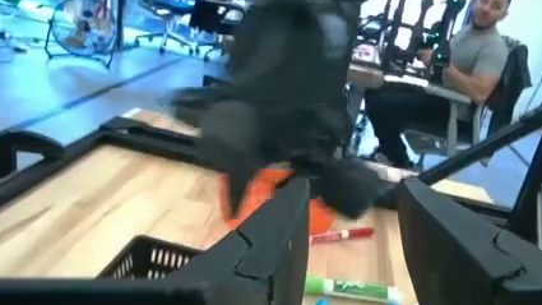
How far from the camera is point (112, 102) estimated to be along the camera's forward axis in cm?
328.0

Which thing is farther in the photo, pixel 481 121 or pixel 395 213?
pixel 481 121

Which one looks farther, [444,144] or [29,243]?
[444,144]

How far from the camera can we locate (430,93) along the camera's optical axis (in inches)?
81.00

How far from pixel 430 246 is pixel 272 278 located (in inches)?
1.49

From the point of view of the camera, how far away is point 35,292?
0.038 m

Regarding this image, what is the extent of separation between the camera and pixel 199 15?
4129 mm

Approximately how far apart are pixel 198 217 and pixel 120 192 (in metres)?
0.120

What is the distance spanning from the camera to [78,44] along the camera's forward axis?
419.4 cm

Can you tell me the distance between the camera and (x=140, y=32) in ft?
15.066

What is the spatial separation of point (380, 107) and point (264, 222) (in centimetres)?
223.4

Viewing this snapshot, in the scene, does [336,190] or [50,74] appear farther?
[50,74]

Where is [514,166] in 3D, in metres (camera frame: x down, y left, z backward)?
(0.116, -1.920, -3.065)

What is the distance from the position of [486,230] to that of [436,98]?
221.3 cm

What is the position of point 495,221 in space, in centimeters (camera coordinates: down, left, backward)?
(11.7, -37.7, -66.2)

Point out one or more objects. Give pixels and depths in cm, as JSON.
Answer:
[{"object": "table", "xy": [163, 194], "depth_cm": 62.3}]

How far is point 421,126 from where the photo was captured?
2.193 m

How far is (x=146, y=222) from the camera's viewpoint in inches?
21.86
